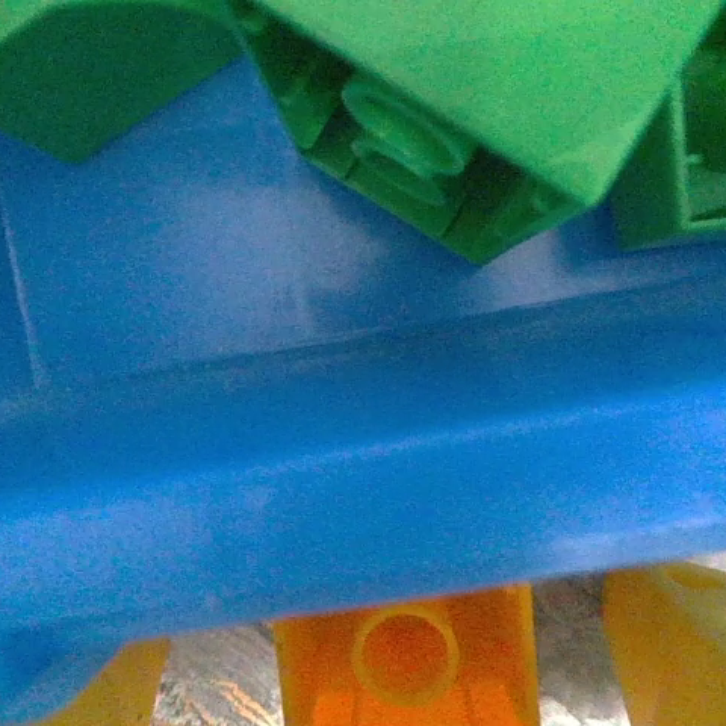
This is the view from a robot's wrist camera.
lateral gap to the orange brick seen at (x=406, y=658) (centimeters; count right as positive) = 0.3
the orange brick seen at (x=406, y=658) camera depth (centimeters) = 7.6
